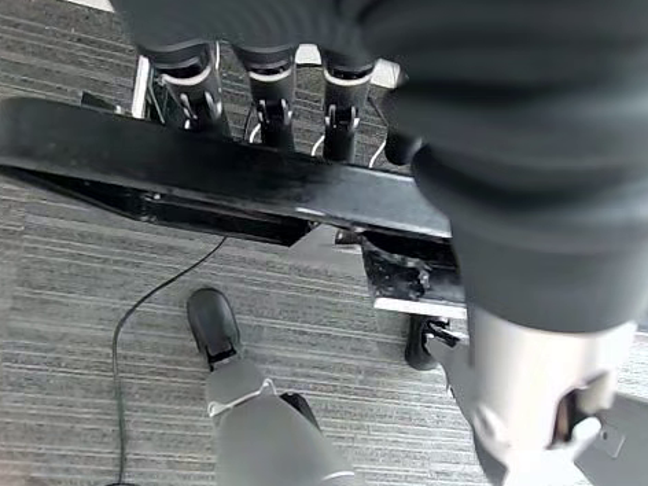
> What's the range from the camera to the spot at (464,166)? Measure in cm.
~6.3 cm
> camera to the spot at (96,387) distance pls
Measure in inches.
~26.0 in
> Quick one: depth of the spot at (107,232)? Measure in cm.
~66.7 cm
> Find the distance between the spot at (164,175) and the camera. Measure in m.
~0.117 m
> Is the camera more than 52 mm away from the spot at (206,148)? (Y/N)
Y
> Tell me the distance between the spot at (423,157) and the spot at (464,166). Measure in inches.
~0.4 in
